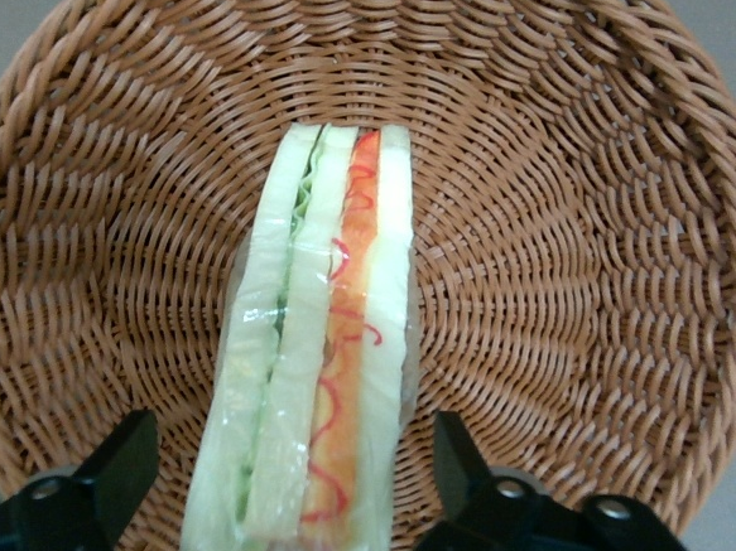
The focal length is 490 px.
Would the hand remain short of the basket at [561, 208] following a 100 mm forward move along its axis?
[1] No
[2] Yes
[1] No

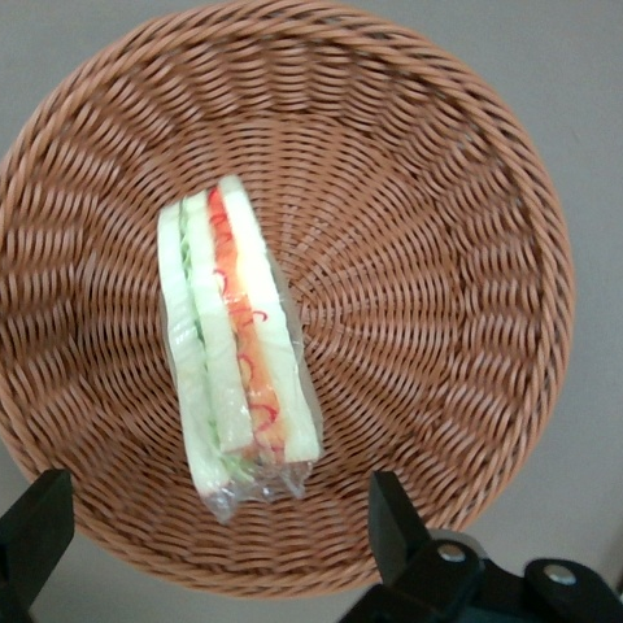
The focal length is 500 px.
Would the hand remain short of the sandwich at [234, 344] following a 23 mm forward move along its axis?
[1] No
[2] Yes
[2] Yes

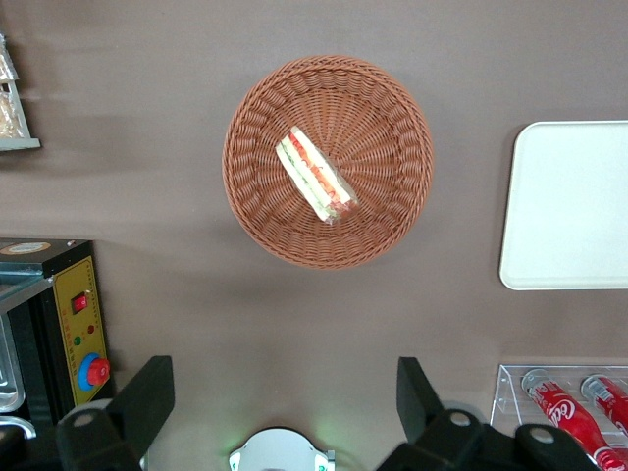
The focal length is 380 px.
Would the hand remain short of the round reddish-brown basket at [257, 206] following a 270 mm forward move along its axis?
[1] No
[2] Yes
[2] Yes

